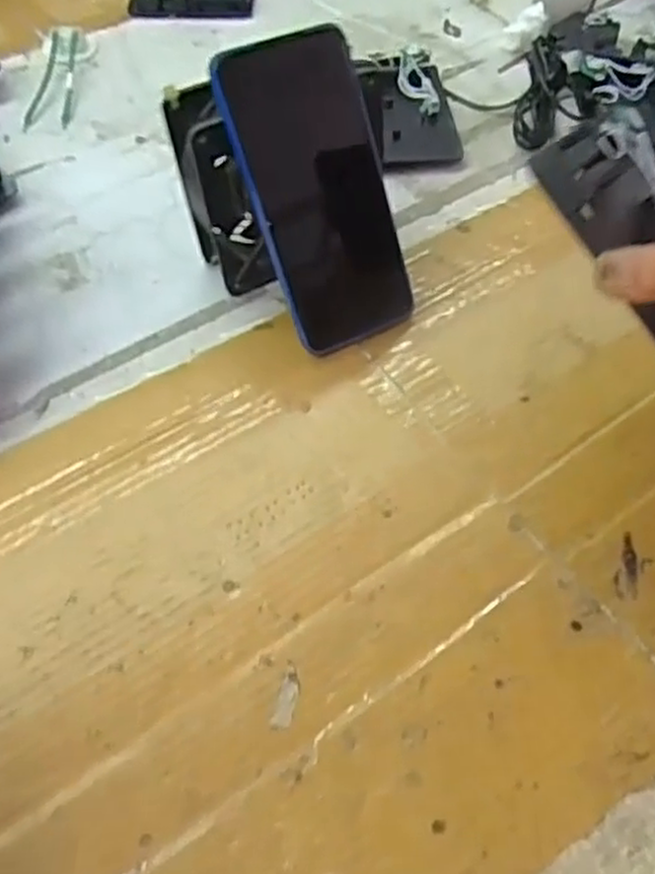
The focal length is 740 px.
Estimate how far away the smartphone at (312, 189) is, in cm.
41.5
